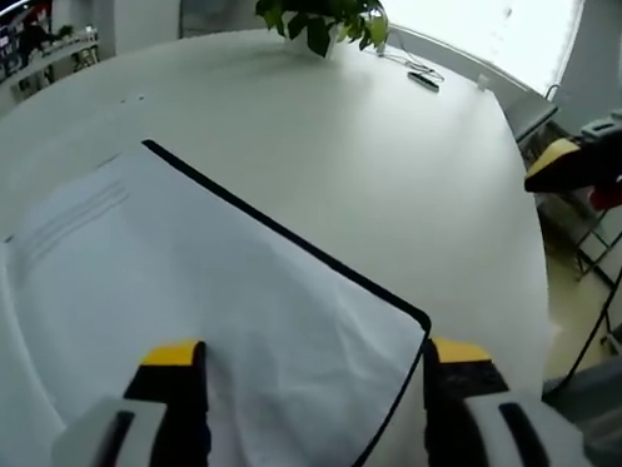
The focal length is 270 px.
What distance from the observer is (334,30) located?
1.594 ft

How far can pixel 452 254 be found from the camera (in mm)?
201

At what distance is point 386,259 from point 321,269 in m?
0.06

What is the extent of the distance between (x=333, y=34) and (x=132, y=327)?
0.65 meters

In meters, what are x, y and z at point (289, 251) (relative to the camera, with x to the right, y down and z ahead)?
(-0.013, 0.011, 0.164)

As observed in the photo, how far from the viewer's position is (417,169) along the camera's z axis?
28.0cm

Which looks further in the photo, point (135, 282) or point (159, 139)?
point (159, 139)

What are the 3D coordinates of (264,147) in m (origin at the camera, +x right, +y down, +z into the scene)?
(-0.047, -0.088, 0.256)

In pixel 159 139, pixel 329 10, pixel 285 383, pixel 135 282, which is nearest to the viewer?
pixel 285 383

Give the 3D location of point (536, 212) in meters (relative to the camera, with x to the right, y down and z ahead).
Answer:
(0.338, -0.028, 0.288)

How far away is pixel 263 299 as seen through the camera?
0.459 feet

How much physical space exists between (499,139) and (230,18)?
2.94 m

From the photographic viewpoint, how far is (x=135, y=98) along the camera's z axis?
315 mm

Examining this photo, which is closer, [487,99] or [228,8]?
[487,99]

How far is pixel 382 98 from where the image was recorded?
1.440 feet

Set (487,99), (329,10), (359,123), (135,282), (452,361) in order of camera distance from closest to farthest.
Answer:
(452,361), (135,282), (359,123), (329,10), (487,99)

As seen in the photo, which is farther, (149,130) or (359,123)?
(359,123)

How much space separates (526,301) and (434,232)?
0.12 metres

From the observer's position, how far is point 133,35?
1476 millimetres

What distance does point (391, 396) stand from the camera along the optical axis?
10.9cm

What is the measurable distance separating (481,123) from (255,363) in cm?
68.2

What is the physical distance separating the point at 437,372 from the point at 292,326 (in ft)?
0.26

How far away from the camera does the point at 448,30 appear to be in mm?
1387
